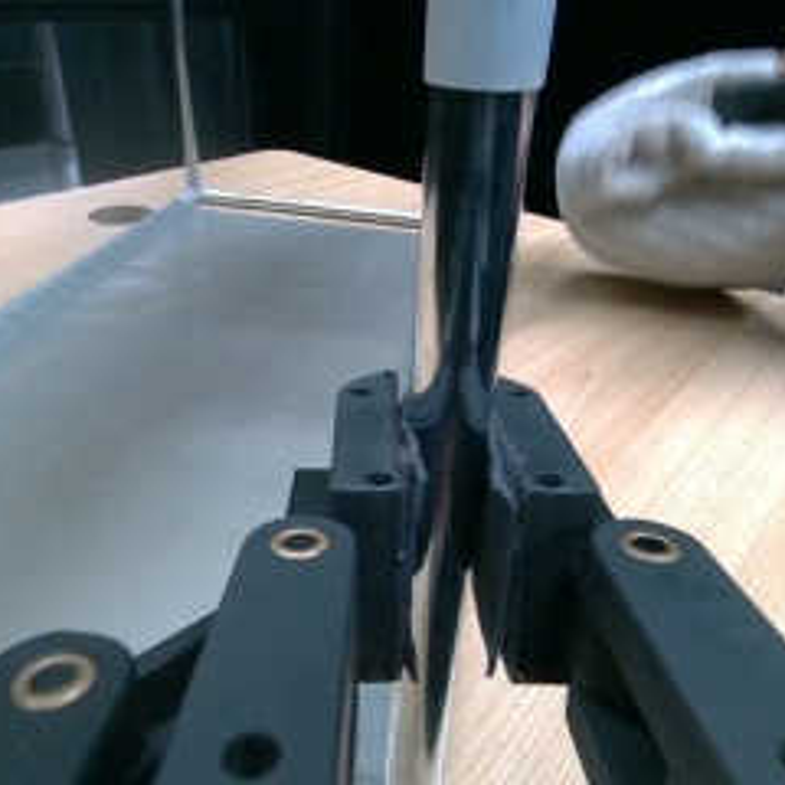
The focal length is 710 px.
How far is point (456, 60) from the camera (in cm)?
7.5
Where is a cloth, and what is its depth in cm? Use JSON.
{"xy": [711, 204], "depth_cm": 38.4}
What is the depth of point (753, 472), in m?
0.304
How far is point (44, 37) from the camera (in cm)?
169.4
